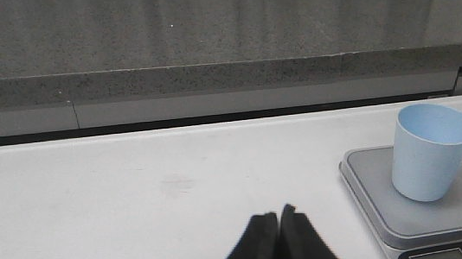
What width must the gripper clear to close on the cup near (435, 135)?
6.7 cm
